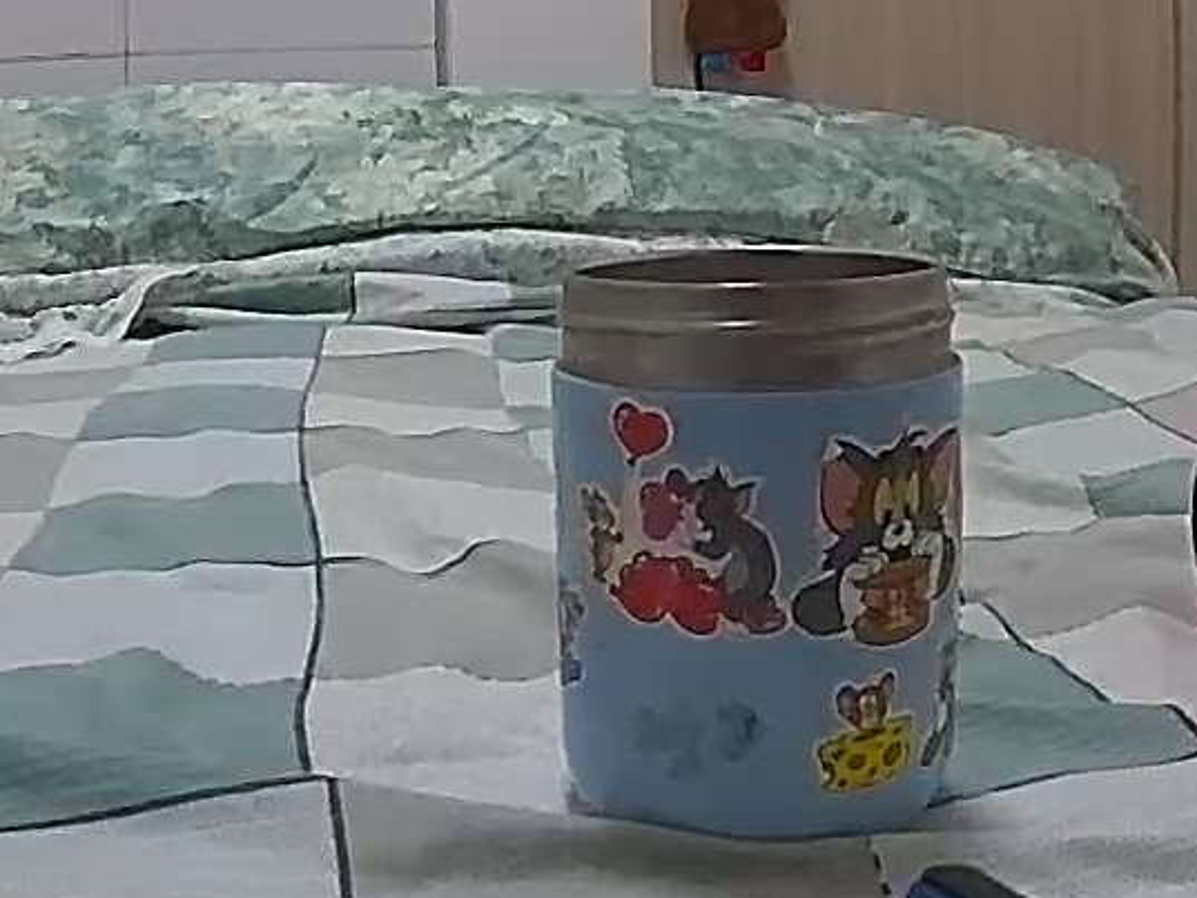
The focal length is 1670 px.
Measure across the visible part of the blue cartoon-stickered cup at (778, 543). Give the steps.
Physical size ≈ 8.0 cm
Edges: (556, 541), (962, 546)
Apparent size = √((962 - 556)² + (546 - 541)²) = 406 px
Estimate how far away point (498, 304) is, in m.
1.072
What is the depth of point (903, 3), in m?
2.332
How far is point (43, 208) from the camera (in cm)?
116.3
